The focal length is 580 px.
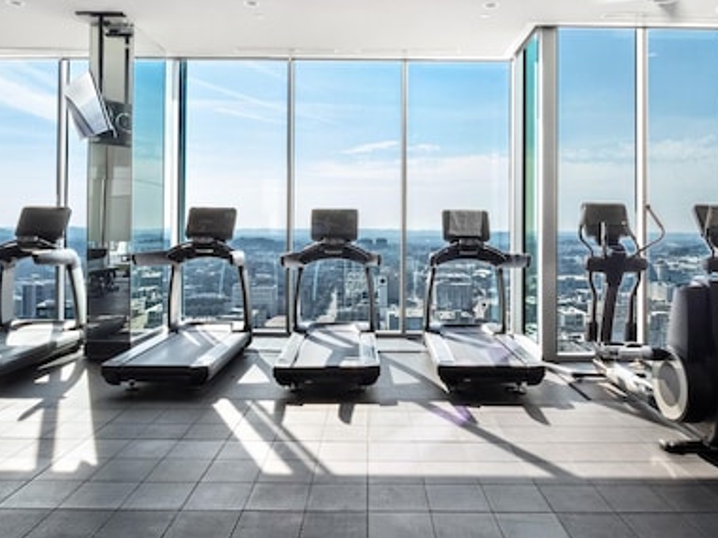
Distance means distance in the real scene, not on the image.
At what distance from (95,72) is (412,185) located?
3.98 metres

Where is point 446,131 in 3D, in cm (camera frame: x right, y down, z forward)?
(117, -184, 758)

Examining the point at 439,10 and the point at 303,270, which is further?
the point at 303,270

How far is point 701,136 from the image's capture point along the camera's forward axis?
21.4 feet

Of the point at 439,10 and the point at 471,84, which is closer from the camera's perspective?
the point at 439,10

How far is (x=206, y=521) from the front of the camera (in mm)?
2964

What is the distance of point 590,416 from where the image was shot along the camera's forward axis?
15.2ft

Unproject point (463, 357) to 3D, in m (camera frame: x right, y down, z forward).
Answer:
(0.95, 0.79, 5.35)

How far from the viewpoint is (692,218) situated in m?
5.94

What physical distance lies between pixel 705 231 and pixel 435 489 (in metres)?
4.10

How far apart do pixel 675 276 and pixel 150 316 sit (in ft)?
20.2

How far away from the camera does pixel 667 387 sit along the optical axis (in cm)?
401

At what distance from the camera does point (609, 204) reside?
574 cm

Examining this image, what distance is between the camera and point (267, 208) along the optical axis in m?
7.66

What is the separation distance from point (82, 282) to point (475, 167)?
5.05 m

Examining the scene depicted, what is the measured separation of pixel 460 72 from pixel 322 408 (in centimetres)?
496

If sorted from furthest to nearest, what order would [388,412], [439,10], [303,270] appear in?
[303,270]
[439,10]
[388,412]

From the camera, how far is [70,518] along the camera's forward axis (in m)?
3.01

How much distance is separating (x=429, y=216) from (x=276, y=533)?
17.3 ft

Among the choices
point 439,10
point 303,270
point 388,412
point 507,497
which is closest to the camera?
point 507,497

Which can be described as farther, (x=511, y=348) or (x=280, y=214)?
(x=280, y=214)

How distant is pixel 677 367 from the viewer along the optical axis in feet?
12.6

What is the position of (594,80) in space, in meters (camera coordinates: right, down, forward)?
(2.67, -2.15, 6.42)
